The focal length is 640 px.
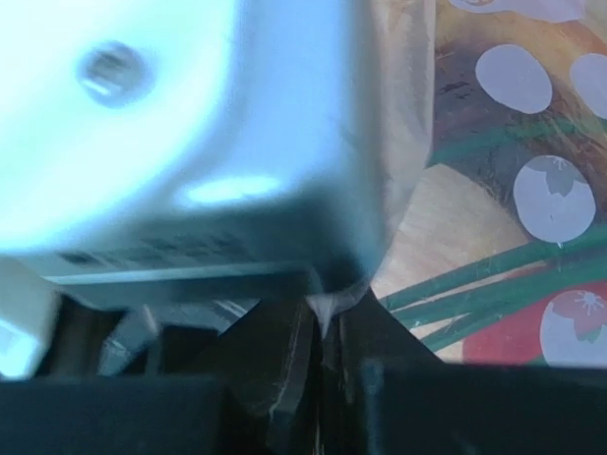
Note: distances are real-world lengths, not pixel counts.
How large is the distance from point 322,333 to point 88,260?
0.04 metres

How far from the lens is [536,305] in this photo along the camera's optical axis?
175mm

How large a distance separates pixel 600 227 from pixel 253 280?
135mm

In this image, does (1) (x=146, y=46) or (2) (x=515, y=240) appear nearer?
(1) (x=146, y=46)

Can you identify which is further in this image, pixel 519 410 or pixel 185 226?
pixel 185 226

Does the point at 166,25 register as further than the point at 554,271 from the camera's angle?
No

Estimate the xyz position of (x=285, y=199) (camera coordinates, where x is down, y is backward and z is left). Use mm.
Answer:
(-3, -65, 2)

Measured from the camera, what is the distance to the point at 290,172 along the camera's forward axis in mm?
64

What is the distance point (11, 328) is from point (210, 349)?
28mm

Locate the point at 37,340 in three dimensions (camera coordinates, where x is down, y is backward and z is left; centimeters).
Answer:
(1.6, -9.4, 3.9)

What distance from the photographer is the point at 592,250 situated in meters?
0.18

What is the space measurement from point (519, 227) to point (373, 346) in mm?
101

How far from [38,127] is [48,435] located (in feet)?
0.14

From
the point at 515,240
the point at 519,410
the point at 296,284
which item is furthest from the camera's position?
the point at 515,240

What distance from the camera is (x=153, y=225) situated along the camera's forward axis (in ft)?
0.22

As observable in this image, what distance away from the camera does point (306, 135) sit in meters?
0.06

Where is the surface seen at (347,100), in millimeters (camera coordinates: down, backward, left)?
(-13, -66, -5)

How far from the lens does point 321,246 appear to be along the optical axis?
75mm

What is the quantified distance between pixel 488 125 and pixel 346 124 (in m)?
0.12

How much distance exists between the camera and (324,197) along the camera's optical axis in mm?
66

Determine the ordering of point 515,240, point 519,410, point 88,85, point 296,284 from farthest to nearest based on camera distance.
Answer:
point 515,240 > point 296,284 > point 88,85 > point 519,410

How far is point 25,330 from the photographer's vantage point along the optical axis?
9.2 cm

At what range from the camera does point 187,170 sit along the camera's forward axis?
64 mm
